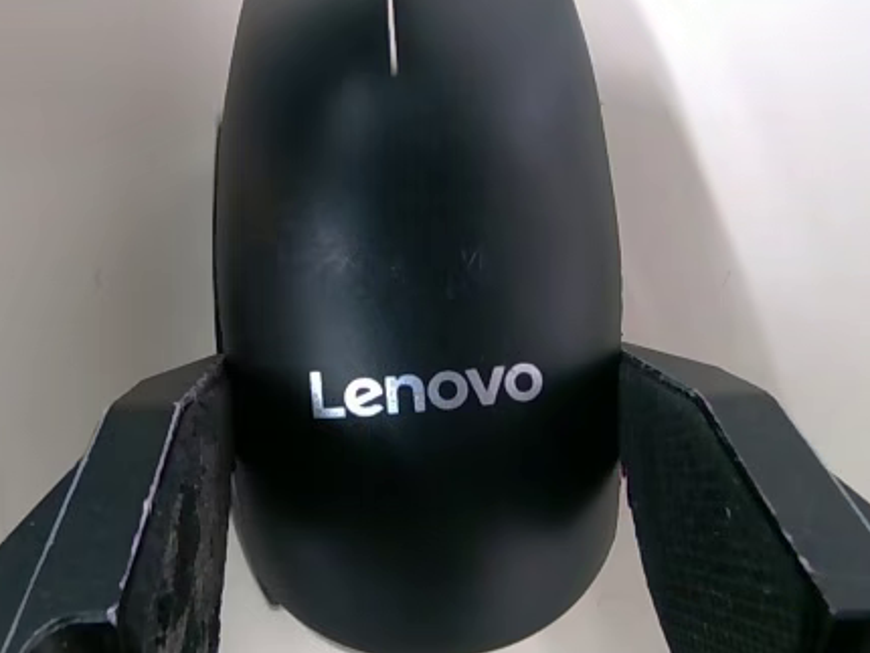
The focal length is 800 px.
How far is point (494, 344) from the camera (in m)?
0.089
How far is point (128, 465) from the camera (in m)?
0.067
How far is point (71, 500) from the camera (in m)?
0.064
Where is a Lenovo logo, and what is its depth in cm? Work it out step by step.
Pixel: (367, 397)
Opposite edges: (312, 396), (541, 385)
Apparent size = sqrt((541 - 312)^2 + (396 - 385)^2) = 229 px
True size: about 2.6 cm
Depth = focal length * true size / apparent size = 800 * 2.6 / 229 = 9.1 cm
